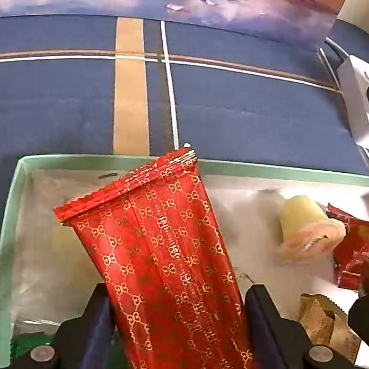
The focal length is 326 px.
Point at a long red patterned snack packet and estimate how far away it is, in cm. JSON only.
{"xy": [173, 311], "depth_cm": 10.6}
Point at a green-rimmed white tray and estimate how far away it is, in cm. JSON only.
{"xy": [3, 247], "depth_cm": 15.4}
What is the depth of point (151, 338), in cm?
10.4
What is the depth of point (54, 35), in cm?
25.8
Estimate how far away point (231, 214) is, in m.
0.224
